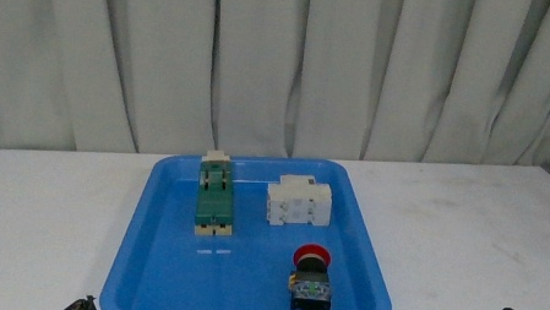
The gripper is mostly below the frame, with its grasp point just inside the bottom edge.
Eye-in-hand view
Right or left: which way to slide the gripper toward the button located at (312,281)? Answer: right
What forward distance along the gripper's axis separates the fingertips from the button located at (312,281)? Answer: 28.1 cm
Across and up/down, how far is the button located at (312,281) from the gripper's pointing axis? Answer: right: 5.5 cm, down: 22.4 cm
